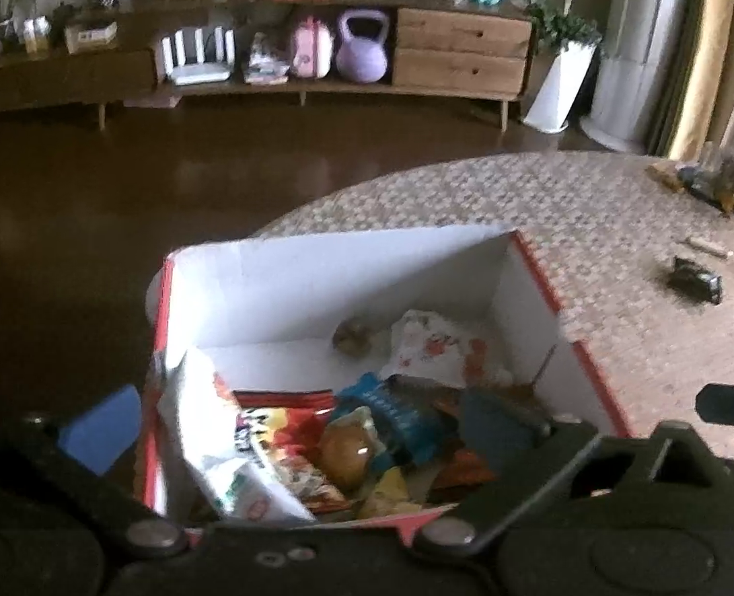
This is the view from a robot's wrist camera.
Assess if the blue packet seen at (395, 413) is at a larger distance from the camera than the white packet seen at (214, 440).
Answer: yes
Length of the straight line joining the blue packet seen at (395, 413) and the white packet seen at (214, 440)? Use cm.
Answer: approx. 14.2 cm
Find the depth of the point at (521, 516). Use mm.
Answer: approx. 68 mm
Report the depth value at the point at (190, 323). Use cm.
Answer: approx. 38.9 cm
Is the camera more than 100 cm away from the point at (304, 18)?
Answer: yes
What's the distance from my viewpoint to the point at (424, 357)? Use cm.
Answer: approx. 39.0 cm
